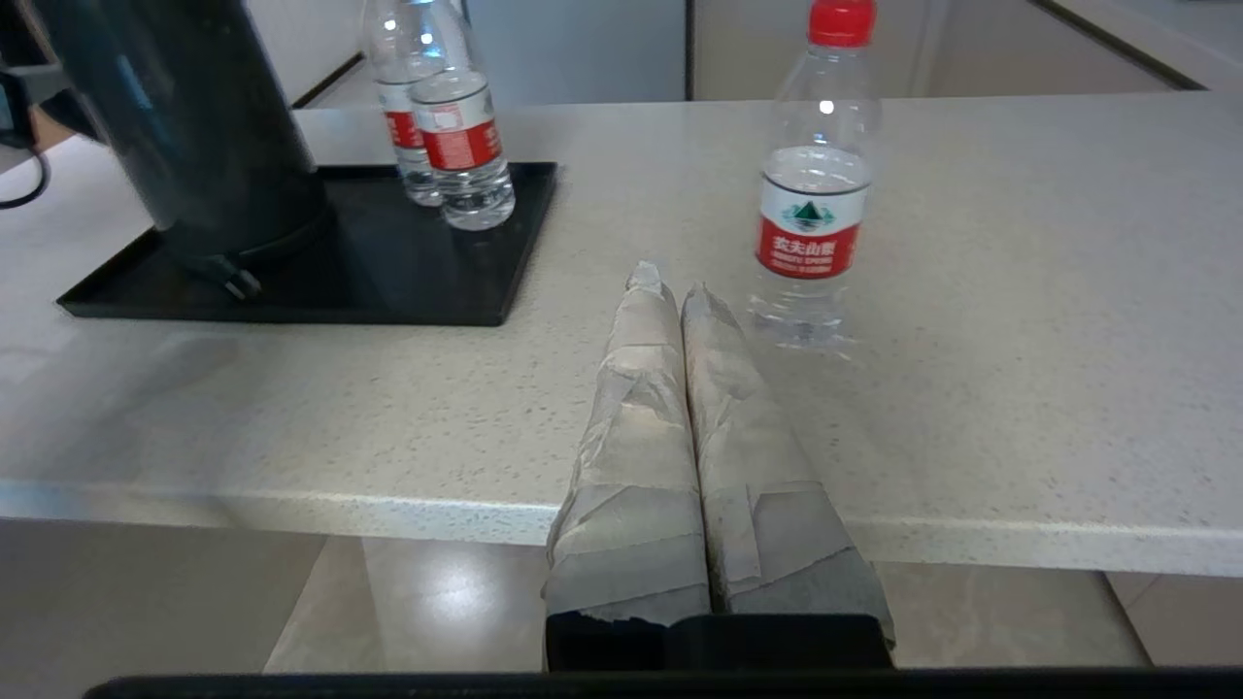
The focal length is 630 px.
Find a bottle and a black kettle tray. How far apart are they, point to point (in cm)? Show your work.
Bottle: pixel (826, 108), depth ~ 32.2 cm
Black kettle tray: pixel (399, 270), depth ~ 50.8 cm
Difference across the image ~ 29.5 cm
Depth difference = 50.8 - 32.2 = 18.6 cm
Straight-line distance = sqrt(difference across the image**2 + depth difference**2) = sqrt(29.5**2 + 18.6**2) = 34.9 cm
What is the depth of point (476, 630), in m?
1.182
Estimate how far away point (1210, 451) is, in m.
0.347
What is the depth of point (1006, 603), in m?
1.145
